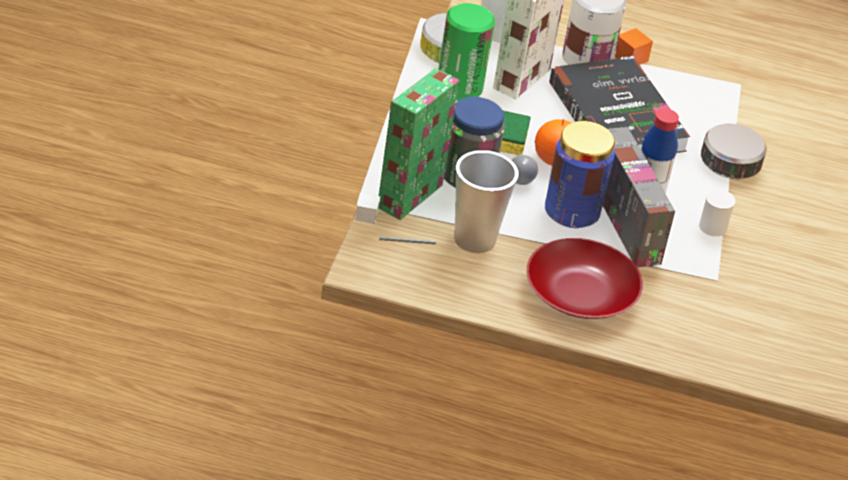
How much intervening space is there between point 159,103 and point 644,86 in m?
1.269

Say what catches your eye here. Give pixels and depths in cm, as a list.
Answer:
- cup (482,199): 246.7 cm

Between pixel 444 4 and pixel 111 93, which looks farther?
pixel 444 4

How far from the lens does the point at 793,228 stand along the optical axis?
265.2 centimetres

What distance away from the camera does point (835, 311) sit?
253.8 centimetres

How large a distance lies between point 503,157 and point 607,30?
386 millimetres

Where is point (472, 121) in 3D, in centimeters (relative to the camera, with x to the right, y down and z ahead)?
(6.1, -14.9, 256.0)

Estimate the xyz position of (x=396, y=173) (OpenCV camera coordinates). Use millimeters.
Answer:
(-34, -83, 2526)

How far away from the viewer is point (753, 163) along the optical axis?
269.5cm

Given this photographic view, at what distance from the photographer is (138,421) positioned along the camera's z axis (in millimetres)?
3177

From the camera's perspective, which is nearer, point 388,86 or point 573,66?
point 573,66

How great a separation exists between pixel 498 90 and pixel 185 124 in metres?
1.098

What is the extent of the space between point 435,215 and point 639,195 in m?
0.262

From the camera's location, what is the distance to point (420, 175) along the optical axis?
8.374 feet

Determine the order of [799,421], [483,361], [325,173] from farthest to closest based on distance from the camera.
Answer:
1. [325,173]
2. [483,361]
3. [799,421]

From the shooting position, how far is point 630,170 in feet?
8.372

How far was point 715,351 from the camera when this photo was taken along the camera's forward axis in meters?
2.456

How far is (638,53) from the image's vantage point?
2864 mm
